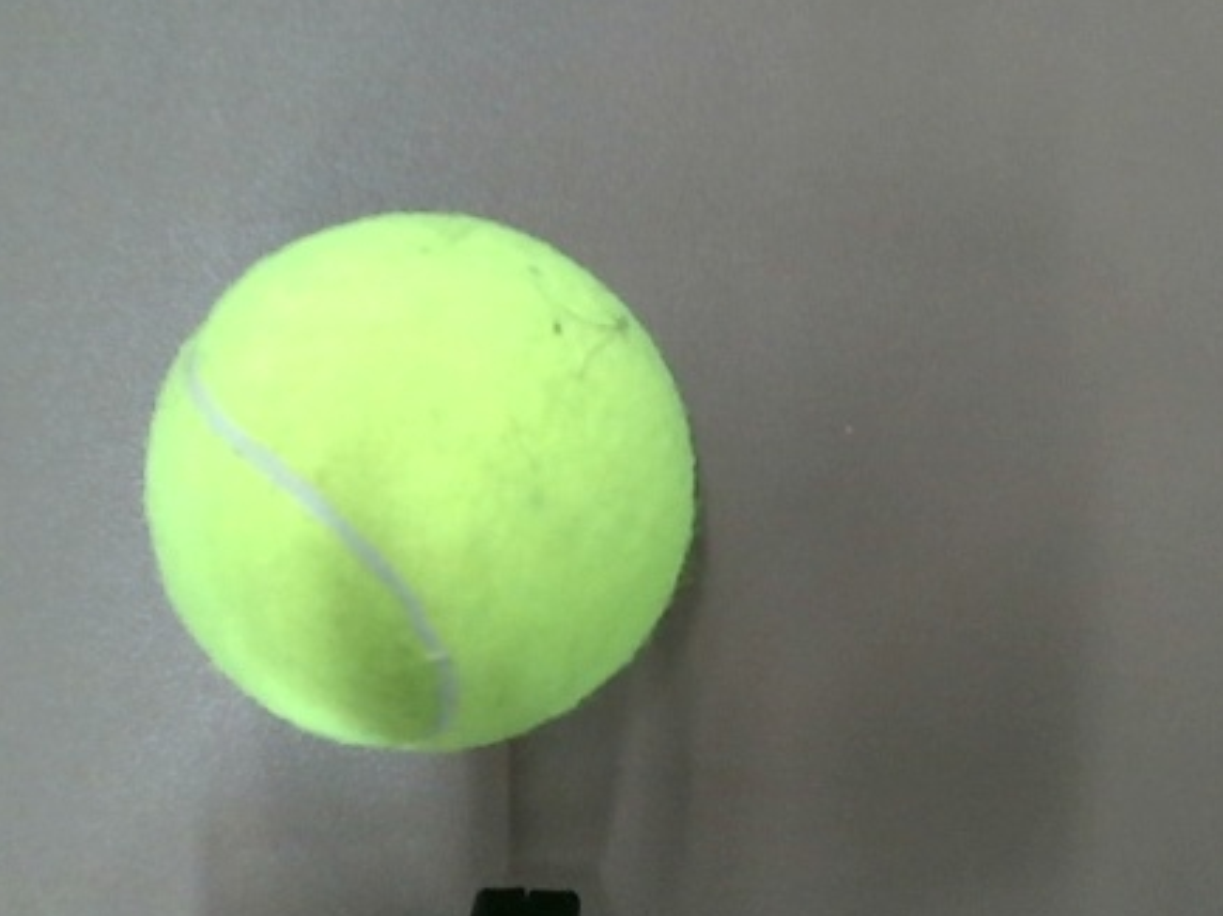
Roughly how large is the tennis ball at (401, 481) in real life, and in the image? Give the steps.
Physical size: about 6.3 cm
Endpoints: (145, 481), (691, 481)
Size in pixels = 691 - 145 = 546 px
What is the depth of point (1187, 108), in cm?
17.1
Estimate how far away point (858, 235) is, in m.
0.168
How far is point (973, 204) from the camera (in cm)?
16.9
